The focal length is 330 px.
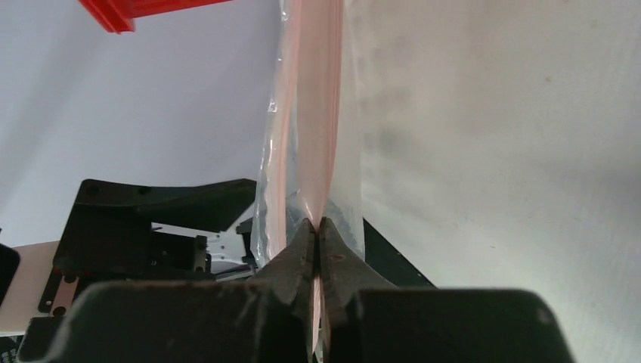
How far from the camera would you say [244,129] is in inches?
29.72

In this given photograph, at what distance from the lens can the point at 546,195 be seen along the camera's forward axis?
0.539 ft

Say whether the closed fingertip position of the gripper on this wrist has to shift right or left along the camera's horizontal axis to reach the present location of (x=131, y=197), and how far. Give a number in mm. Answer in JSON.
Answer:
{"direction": "left", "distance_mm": 126}

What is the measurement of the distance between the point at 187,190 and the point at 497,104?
0.199 m

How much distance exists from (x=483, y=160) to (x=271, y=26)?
1.991ft

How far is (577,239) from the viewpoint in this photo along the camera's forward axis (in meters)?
0.153

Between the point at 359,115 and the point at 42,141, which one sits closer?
the point at 359,115

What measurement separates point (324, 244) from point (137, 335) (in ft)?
0.260

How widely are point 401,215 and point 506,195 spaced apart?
0.137 meters

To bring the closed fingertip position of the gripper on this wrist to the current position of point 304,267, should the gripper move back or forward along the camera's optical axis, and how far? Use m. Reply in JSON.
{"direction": "back", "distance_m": 0.061}

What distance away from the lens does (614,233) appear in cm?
13.7

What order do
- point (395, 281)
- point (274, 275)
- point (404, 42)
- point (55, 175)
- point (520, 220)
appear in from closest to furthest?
point (274, 275)
point (520, 220)
point (404, 42)
point (395, 281)
point (55, 175)

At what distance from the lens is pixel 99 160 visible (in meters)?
0.702

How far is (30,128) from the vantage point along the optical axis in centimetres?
64.4

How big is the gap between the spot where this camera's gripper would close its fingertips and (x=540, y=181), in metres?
0.119

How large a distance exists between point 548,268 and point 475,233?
0.054 m

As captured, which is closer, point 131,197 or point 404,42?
point 131,197

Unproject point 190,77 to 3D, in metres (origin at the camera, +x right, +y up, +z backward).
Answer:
(-0.261, 0.212, -0.682)

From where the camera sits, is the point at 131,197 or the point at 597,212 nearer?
the point at 597,212

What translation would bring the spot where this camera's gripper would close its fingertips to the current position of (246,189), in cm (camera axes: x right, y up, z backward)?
(-4.5, 1.2, -6.6)

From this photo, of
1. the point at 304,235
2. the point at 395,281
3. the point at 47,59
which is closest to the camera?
the point at 304,235

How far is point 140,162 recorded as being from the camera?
2.379ft

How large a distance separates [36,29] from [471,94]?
28.86 inches

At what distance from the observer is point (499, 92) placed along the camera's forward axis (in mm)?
182

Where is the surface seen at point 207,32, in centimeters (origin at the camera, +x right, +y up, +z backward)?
(-21.8, 29.6, -65.8)

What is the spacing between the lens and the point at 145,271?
22.6 cm

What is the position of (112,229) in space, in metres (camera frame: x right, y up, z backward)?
(-0.140, -0.034, -0.225)
